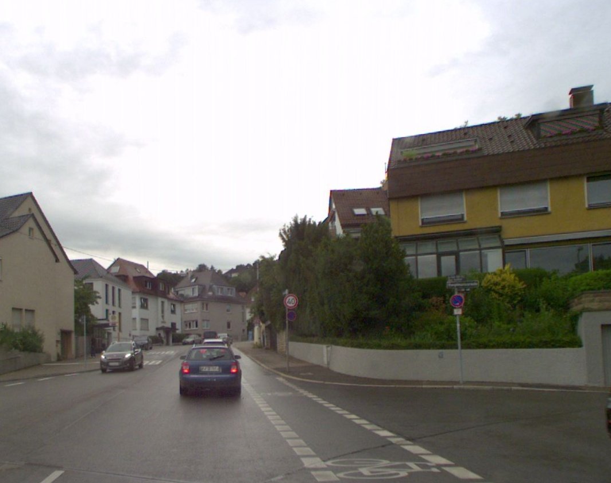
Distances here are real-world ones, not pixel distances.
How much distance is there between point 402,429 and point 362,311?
13199mm

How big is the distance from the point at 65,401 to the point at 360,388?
8.93m

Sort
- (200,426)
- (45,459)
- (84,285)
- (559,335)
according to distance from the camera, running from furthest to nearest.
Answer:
(84,285)
(559,335)
(200,426)
(45,459)

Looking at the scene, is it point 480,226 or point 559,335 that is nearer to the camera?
point 559,335

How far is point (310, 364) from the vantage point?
87.3 feet

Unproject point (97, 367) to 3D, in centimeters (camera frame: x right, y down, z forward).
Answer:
(-1181, 696, 2959)

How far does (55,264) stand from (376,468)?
3524cm

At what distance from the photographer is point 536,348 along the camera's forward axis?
20.3m

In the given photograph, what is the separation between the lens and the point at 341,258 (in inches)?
942

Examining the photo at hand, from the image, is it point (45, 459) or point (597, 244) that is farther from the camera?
point (597, 244)

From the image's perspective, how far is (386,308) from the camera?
881 inches

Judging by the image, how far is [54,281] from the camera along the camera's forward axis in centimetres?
3627

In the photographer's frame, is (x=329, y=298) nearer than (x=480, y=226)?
Yes

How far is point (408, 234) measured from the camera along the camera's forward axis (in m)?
27.8

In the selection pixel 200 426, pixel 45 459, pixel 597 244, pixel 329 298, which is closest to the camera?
pixel 45 459

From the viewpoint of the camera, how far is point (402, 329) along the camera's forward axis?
75.2ft

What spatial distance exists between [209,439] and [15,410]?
638cm

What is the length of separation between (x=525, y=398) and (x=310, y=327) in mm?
18251

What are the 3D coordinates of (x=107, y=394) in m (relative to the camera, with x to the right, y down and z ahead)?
(-5.75, 4.33, 15.04)

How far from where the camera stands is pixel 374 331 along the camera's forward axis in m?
23.7

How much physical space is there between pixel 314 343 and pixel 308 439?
20955 mm

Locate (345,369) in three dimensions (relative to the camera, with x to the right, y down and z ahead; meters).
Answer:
(1.49, 5.05, 22.29)

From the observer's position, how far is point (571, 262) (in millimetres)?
30427
